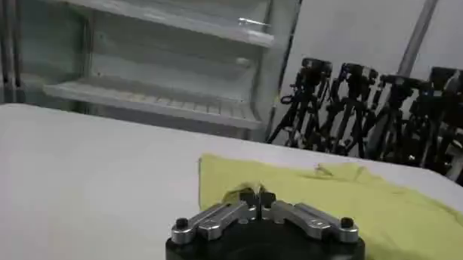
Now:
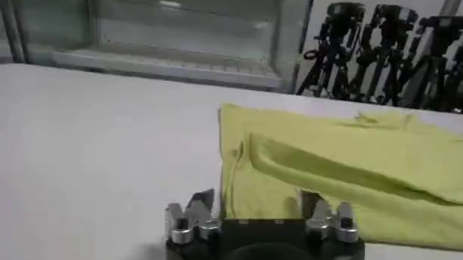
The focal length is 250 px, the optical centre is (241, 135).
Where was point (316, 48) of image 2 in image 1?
[292, 94]
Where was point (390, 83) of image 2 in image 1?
[356, 129]
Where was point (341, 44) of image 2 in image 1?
[313, 94]
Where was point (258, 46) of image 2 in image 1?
[240, 88]
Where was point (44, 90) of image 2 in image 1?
[44, 133]
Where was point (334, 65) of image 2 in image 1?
[307, 111]
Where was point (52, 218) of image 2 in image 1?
[61, 259]
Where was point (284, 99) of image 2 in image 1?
[258, 148]
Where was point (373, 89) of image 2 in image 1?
[342, 134]
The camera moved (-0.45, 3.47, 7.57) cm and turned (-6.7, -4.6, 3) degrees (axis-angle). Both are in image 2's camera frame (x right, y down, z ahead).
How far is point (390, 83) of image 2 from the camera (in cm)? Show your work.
In image 1: (356, 129)
Lens distortion: small
With the camera's turn undone = (356, 129) rotated by (6.7, 4.6, -3) degrees = (382, 92)
Shift in y = 92 − 83 = 9 px, too small to triangulate
Depth by eye ≈ 132.1 cm
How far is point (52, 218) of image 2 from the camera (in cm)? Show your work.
In image 1: (61, 259)
Lens distortion: small
With the camera's turn undone = (61, 259) rotated by (6.7, 4.6, -3) degrees = (103, 227)
Shift in x = 103 − 52 = 51 px
Pixels from centre = 103 − 241 = -138 px
Depth = (focal length × move right − pixels from centre × move ahead) ÷ shift = (250 × (-0.45) − (-138) × 7.57) ÷ 51 = (-112.5 − (-1044.66)) ÷ 51 = 932.16 ÷ 51 = 18.3 cm
